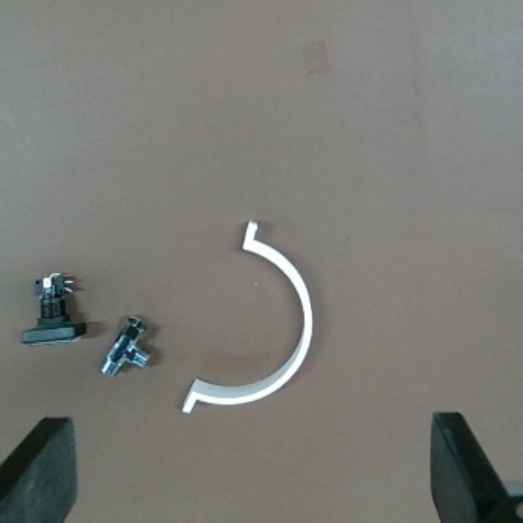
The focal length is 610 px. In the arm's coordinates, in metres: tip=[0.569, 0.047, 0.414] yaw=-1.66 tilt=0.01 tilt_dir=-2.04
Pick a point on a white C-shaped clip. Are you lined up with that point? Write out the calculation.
White C-shaped clip: pixel (206, 392)
Going straight down, the gripper lands at: (279, 224)
Error right in the image ≈ -0.074 m
Error up in the image ≈ -0.160 m
Image right, in the arm's axes = (cos(yaw), sin(yaw)) = (cos(-1.66), sin(-1.66)) = (-0.089, -0.996)
Image up, in the arm's axes = (-sin(yaw), cos(yaw)) = (0.996, -0.089)
Move = error right × image right + error up × image up = -0.074 × (-0.089, -0.996) + (-0.160) × (0.996, -0.089) = (-0.153, 0.088) m
Goal = tip + move = (0.569, 0.047) + (-0.153, 0.088) = (0.416, 0.135) m
Length of the move = √((-0.153)² + 0.088²) = 0.177 m
Lined up (within 0.02 m)? 0.177 ≥ 0.02, so no
